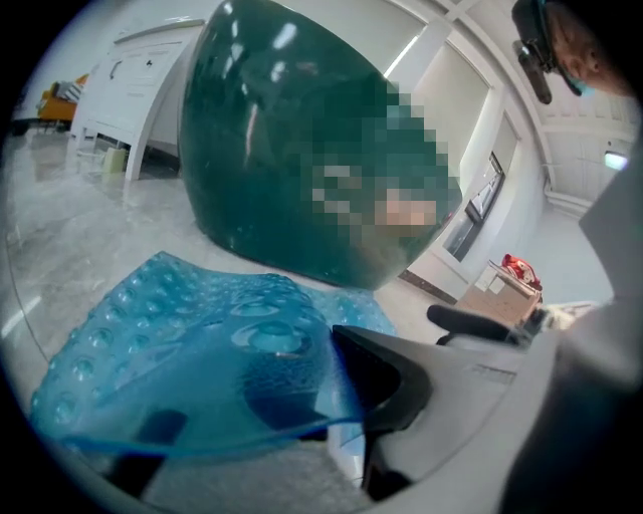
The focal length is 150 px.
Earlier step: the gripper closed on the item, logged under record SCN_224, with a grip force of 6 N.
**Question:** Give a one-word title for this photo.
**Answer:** Gripping

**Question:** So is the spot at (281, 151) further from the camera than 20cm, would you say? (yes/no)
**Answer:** yes

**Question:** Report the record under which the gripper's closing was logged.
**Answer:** The gripper's closing was logged under record SCN_224.

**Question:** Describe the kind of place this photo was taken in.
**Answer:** It is an indoor room with pale walls and a shiny, light-coloured floor.

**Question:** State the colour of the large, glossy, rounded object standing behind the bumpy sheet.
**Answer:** Dark green

